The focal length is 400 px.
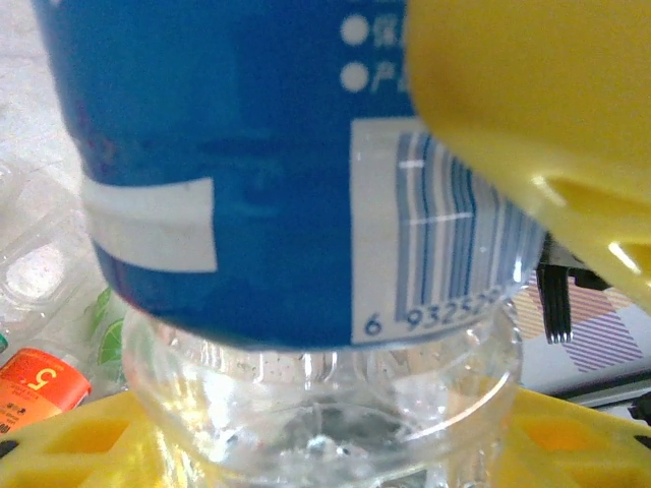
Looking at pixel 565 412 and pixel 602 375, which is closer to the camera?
pixel 565 412

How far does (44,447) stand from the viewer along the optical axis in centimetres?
6.1

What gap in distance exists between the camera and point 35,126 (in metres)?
0.407

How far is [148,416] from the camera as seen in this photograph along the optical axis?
0.070 meters

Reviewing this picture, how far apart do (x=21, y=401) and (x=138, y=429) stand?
0.823ft

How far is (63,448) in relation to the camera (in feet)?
0.215

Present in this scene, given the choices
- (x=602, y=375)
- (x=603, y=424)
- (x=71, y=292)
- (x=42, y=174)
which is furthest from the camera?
(x=602, y=375)

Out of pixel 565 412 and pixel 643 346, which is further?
pixel 643 346

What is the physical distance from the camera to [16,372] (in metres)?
0.258

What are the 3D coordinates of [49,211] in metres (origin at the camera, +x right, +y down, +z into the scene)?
(-0.258, -0.032, 0.378)

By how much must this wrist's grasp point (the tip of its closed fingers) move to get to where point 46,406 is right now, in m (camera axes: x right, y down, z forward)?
(-0.178, 0.069, 0.163)

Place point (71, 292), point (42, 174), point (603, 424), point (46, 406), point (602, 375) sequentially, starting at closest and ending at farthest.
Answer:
point (603, 424) < point (46, 406) < point (71, 292) < point (42, 174) < point (602, 375)

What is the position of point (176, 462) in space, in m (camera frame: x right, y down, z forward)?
(-0.024, 0.036, 0.066)

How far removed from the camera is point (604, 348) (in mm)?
526

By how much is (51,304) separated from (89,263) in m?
0.054

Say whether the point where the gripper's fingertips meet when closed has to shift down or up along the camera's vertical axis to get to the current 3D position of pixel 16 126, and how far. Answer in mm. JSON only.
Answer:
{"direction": "up", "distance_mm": 153}

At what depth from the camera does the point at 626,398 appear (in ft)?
1.683

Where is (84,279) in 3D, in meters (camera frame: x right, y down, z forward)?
(-0.221, 0.032, 0.373)

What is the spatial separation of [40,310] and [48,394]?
0.341ft

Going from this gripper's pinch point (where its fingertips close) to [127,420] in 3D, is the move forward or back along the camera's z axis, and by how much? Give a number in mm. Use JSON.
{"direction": "back", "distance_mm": 23}

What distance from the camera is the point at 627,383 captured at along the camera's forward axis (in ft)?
1.716

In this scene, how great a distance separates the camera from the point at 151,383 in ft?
0.246

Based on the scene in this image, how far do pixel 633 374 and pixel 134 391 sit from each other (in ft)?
2.133

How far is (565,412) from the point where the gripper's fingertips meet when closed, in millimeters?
49

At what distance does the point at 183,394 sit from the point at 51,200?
0.398 meters

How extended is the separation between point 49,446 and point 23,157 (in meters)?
0.420

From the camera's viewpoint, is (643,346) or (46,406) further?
(643,346)
